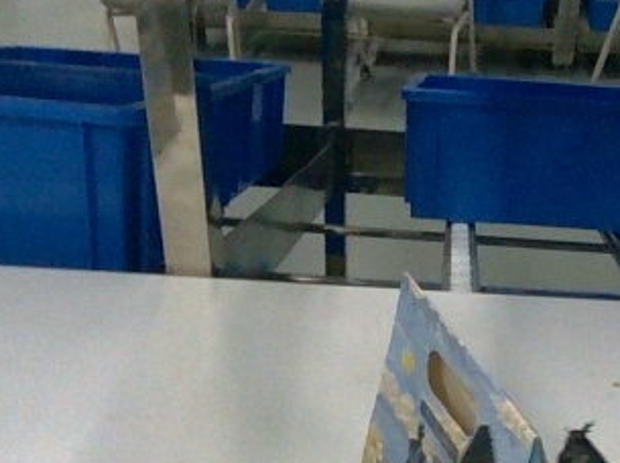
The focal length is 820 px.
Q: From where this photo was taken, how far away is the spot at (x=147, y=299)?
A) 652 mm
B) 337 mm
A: A) 652 mm
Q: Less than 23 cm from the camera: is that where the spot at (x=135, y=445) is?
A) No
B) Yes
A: A) No
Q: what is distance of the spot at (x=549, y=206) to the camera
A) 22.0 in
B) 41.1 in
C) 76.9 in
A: B) 41.1 in
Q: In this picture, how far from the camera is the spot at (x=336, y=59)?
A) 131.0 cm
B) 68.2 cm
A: A) 131.0 cm
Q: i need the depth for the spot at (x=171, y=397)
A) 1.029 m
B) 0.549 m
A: B) 0.549 m
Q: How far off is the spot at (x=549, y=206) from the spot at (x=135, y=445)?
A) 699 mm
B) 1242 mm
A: A) 699 mm
